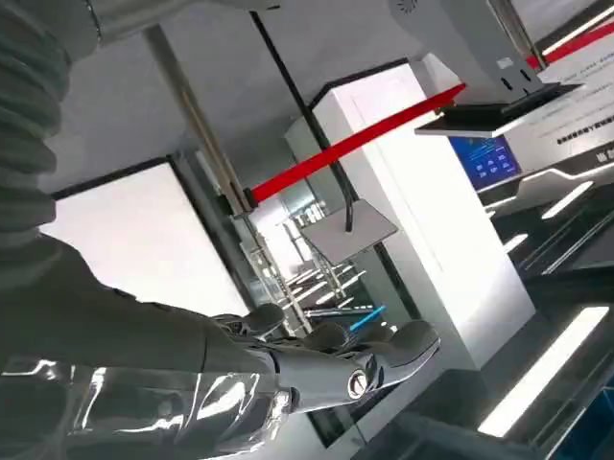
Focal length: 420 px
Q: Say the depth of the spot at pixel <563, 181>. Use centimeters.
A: 567
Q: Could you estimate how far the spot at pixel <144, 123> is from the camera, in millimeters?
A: 2574
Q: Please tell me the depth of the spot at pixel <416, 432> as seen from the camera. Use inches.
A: 118
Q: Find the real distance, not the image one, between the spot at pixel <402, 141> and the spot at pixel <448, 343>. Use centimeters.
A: 173
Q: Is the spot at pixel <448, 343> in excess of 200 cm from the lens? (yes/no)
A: yes
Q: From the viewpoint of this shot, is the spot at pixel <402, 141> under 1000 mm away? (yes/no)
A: no
